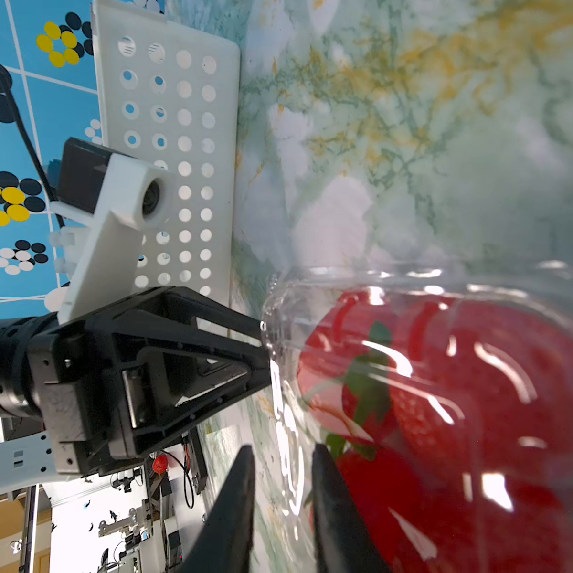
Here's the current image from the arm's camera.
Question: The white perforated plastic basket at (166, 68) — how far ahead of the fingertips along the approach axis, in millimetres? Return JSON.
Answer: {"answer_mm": 144}

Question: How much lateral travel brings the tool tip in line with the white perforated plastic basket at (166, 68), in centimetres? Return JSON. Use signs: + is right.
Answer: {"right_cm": -6.2}

